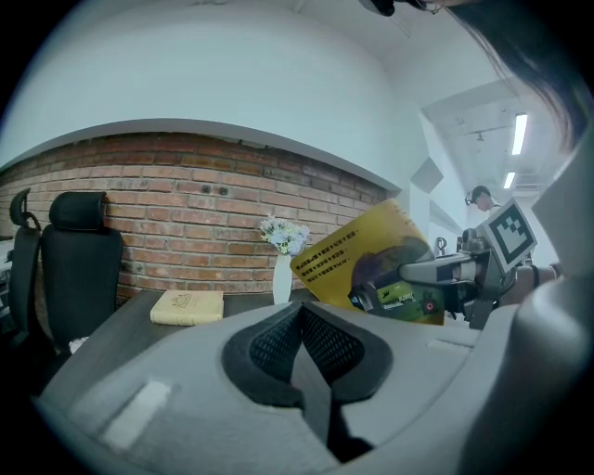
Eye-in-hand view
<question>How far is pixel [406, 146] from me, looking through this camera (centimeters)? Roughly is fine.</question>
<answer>Somewhere near 75 cm.</answer>
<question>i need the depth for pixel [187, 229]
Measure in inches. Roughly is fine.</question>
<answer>Its depth is about 19 in.</answer>
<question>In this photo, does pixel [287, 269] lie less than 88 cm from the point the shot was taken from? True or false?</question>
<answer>true</answer>
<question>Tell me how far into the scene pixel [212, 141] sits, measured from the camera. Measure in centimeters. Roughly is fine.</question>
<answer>48 cm or so.</answer>
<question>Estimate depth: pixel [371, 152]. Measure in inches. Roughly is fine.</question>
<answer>It's roughly 27 in from the lens.</answer>
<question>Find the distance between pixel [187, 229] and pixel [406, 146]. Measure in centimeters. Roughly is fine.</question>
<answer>Just about 138 cm.</answer>
